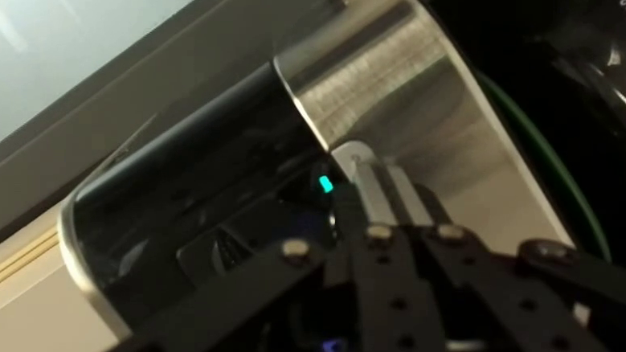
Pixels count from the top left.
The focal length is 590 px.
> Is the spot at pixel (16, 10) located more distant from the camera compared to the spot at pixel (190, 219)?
Yes.
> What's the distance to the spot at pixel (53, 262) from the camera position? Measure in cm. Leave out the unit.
50.8
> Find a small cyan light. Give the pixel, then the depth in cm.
(326, 184), 18.1 cm
